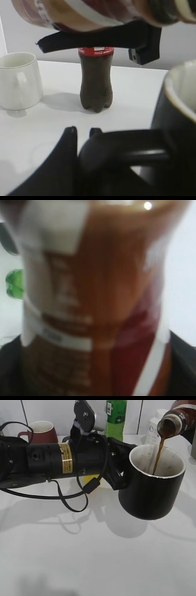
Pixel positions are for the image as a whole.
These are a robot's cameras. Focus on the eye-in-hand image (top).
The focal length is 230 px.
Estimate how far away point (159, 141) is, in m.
0.074
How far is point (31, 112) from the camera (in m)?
0.439
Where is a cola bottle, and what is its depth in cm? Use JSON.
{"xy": [95, 78], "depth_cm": 40.5}
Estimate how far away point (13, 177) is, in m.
0.307
